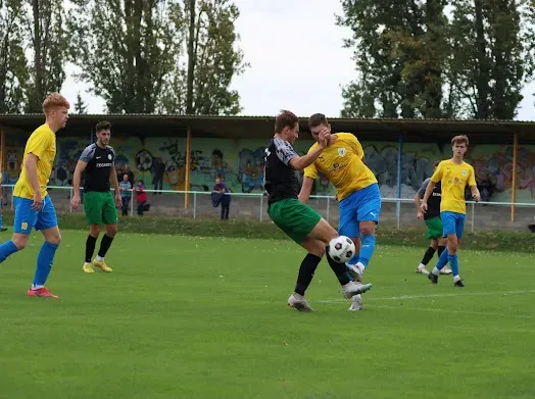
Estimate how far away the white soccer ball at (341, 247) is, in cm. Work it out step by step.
Edge pixels: (328, 249), (355, 249)
Real span: about 26.5 cm
Span in pixels = 355 - 328 = 27 px
Focal length: about 1190 px
Depth = focal length * real span / span in pixels = 1190 * 26.5 / 27 = 1168.0 cm
